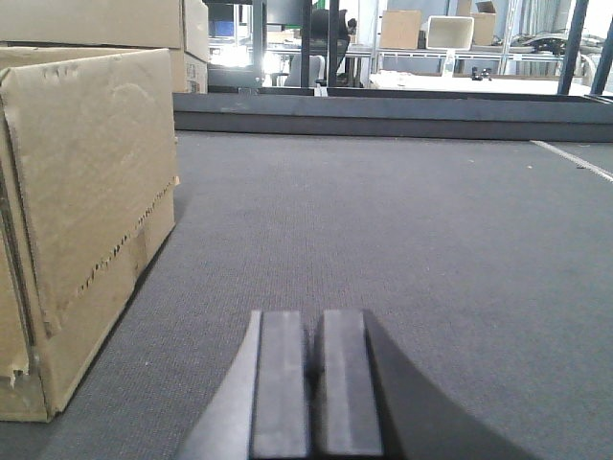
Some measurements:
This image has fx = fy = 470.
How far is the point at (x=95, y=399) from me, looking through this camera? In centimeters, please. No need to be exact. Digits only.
30
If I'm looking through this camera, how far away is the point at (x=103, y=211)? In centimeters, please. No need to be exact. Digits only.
33
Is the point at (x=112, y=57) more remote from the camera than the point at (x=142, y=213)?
no
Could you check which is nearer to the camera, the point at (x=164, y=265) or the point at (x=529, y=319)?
point at (x=529, y=319)
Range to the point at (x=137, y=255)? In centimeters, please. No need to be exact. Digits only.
41
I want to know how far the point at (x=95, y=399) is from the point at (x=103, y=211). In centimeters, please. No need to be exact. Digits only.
12
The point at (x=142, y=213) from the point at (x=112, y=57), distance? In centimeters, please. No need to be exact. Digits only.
13
